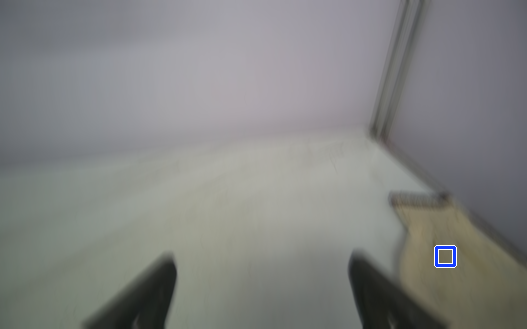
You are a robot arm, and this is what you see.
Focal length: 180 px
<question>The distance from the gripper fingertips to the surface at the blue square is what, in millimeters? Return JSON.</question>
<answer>{"value_mm": 211}</answer>
